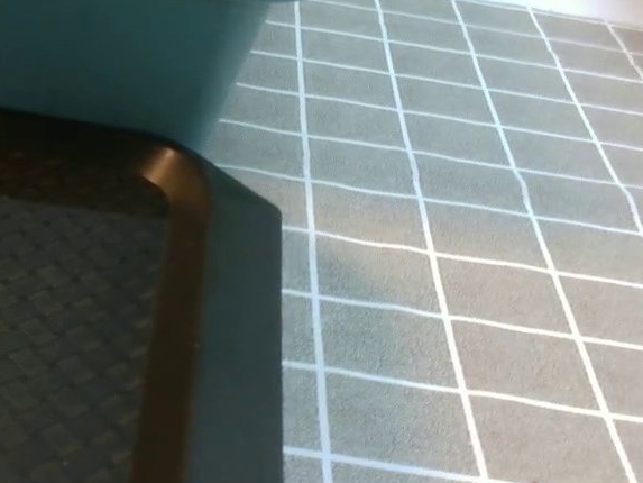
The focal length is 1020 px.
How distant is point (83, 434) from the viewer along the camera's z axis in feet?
0.991

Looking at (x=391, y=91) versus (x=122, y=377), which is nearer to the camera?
(x=122, y=377)

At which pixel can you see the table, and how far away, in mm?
(571, 337), 418 mm

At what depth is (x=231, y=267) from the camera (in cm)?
34.0

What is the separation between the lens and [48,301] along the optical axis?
34.7cm

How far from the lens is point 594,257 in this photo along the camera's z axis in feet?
1.548

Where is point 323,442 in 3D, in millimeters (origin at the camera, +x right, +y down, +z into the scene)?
(1, 67, 338)

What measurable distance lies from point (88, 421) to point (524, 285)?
209 millimetres

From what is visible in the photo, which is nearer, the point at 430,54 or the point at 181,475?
the point at 181,475

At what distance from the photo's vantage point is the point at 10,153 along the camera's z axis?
415mm

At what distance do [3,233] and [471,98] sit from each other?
294 millimetres

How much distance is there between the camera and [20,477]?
0.282 m

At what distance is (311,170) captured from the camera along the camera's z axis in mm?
475

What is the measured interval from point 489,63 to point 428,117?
9.2 centimetres

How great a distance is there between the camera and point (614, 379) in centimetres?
40.4

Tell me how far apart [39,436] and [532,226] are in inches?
10.40

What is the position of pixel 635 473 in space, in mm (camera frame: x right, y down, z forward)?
(107, 80, 363)

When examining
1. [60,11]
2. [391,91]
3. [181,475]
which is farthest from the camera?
[391,91]
